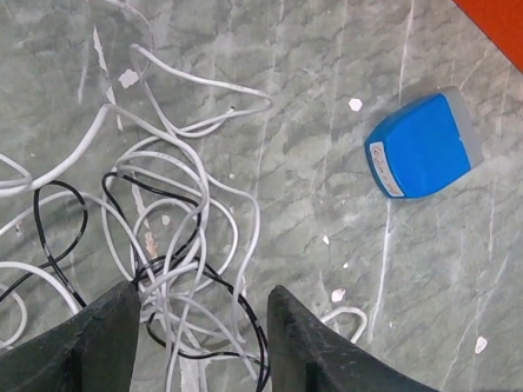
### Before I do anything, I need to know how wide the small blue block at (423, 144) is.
55 mm.

